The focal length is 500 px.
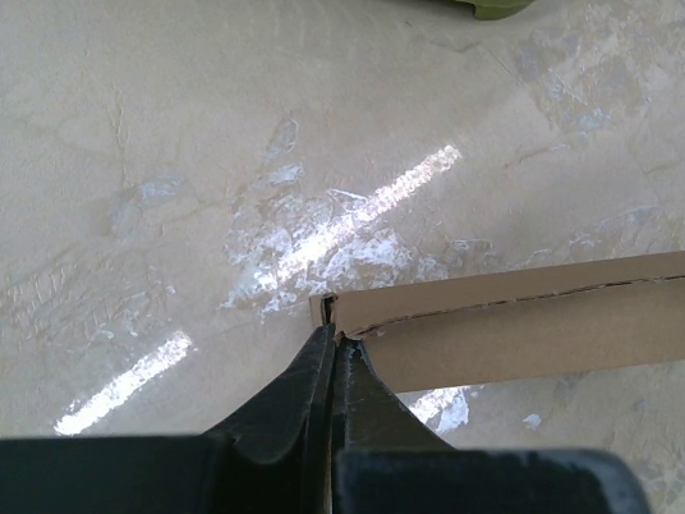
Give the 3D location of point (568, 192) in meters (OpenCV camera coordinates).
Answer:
(0.141, -0.040, 0.304)

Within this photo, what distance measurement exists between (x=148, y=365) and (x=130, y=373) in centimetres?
1.0

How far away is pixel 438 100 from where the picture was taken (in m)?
0.305

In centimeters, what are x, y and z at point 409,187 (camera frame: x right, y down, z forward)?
(4.0, -4.2, 29.6)

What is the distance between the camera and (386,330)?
0.147m

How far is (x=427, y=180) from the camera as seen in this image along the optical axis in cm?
29.8

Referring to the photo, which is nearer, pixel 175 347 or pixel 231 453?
pixel 231 453

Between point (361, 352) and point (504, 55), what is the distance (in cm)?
26.3

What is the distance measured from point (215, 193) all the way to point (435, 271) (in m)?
0.134

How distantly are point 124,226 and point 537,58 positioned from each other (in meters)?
0.272

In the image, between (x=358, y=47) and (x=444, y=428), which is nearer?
(x=444, y=428)

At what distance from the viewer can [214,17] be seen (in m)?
0.300

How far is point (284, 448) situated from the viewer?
6.6 cm

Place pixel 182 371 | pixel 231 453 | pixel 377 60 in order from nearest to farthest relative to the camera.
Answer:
pixel 231 453 < pixel 182 371 < pixel 377 60

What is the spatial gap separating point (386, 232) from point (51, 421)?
20.6 cm

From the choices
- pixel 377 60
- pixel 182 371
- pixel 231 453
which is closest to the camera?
pixel 231 453

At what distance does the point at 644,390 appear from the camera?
29.2cm

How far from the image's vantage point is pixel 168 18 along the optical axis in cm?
29.8

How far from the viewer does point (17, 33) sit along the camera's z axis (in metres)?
0.290

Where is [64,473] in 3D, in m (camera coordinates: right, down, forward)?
(-0.018, 0.014, 0.033)

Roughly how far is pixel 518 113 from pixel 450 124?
0.149 feet

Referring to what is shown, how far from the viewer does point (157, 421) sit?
269mm
